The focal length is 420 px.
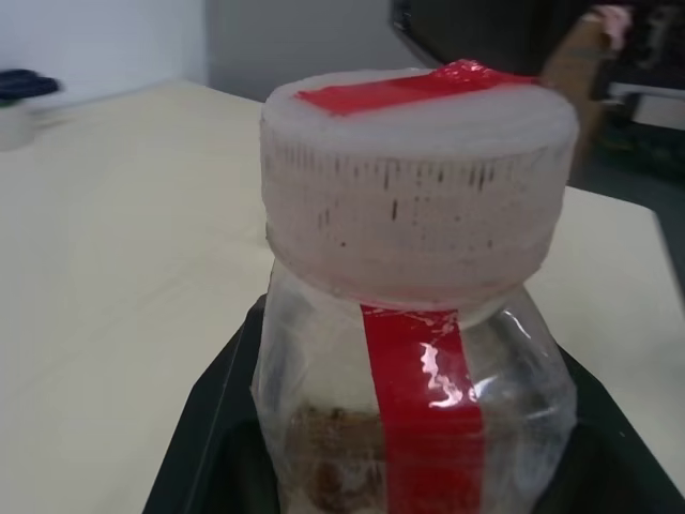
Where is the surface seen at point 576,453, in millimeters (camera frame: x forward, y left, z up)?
(62, -35, -29)

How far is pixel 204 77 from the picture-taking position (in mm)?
819

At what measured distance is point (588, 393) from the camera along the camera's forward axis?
66mm

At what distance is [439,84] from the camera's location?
0.067 meters

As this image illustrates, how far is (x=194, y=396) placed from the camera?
0.065m

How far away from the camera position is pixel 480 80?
69 millimetres

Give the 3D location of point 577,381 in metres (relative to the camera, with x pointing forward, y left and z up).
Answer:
(0.067, -0.037, -0.019)

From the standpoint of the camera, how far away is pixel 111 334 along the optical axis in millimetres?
275

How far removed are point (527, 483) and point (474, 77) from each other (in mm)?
64

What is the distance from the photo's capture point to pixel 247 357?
0.068 metres

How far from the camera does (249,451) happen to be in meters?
0.061

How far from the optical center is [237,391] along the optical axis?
6.4cm

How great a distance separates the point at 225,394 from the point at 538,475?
4.8 cm

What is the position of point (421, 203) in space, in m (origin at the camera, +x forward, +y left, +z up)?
(0.061, -0.011, 0.008)
